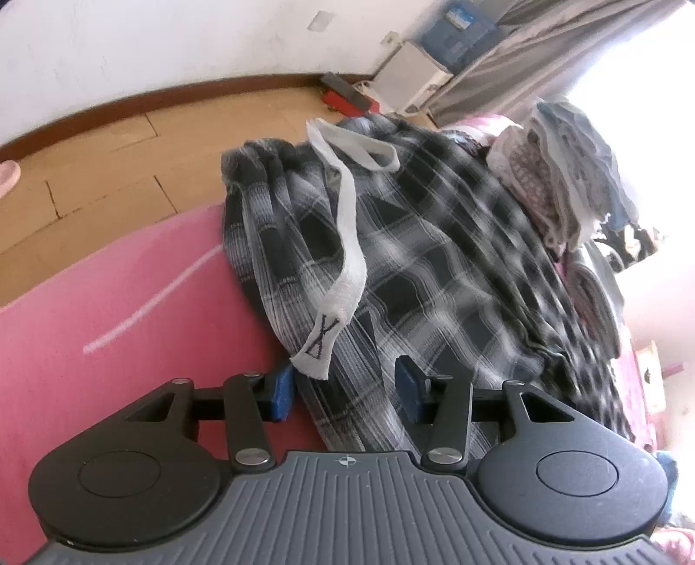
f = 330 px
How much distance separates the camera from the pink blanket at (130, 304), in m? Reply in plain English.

The range from the camera to the pink blanket at (130, 304) is 0.130 meters.

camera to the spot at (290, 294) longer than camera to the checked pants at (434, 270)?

no

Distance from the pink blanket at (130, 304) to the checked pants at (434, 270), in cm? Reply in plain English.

The vector from the checked pants at (434, 270) to the pink blanket at (130, 304) has a length of 20.1 centimeters.

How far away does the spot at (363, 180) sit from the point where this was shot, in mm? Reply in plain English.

The spot at (363, 180) appears at a camera distance of 246 millimeters.

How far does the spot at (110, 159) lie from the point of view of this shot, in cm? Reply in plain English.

From the viewpoint of this photo, the spot at (110, 159) is 60.0 centimeters away.

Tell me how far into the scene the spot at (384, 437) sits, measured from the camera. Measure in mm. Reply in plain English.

The distance between the lens and the spot at (384, 437) is 139 millimeters.

